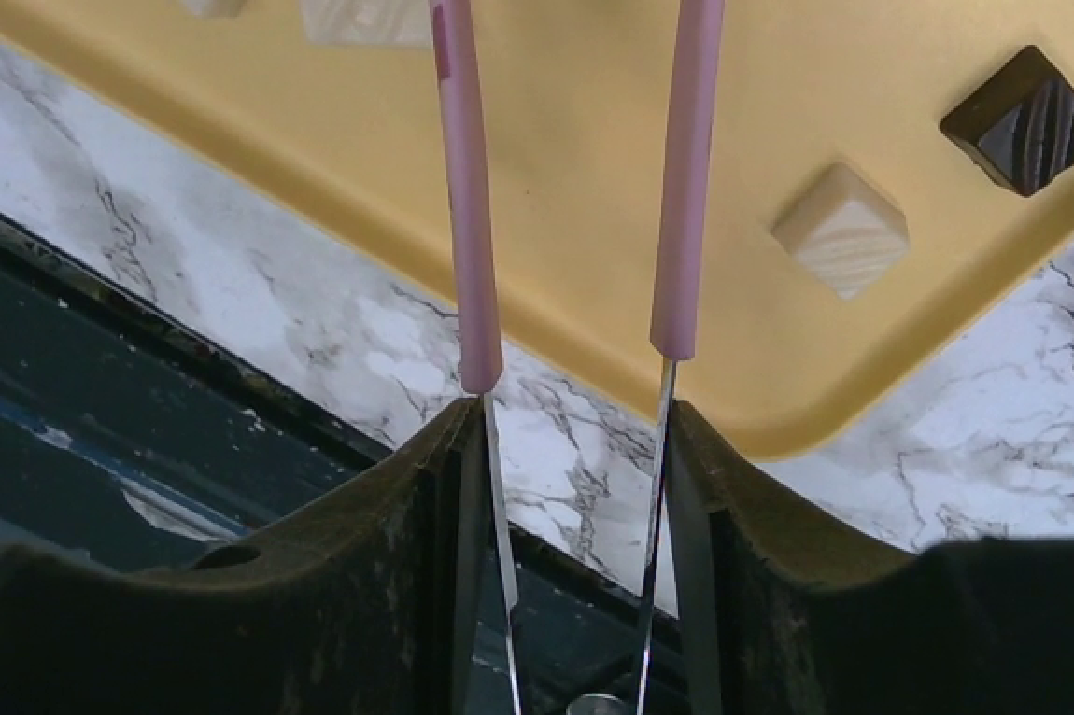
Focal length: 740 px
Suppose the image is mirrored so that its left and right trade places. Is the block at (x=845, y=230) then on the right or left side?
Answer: left
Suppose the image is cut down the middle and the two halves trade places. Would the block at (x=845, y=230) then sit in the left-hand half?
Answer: yes
